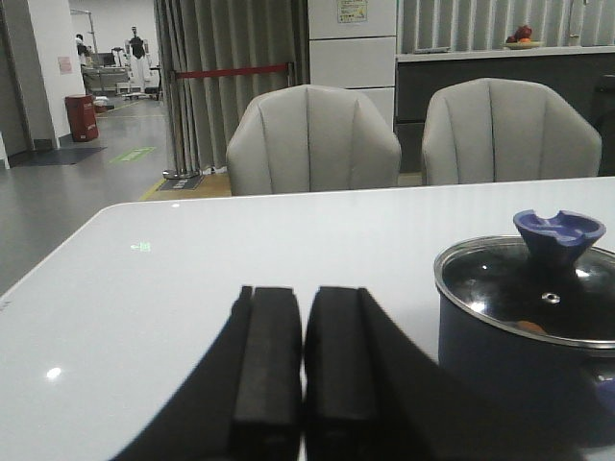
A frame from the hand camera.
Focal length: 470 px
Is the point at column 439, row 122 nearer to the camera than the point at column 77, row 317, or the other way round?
point at column 77, row 317
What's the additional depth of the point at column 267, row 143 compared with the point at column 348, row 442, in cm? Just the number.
124.9
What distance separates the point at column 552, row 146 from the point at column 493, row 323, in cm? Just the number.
116.7
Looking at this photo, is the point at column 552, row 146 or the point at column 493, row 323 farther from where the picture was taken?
point at column 552, row 146
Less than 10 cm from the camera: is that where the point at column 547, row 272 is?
No
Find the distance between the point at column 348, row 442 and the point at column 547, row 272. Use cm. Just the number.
32.2
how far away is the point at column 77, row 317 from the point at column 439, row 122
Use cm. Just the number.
105.4
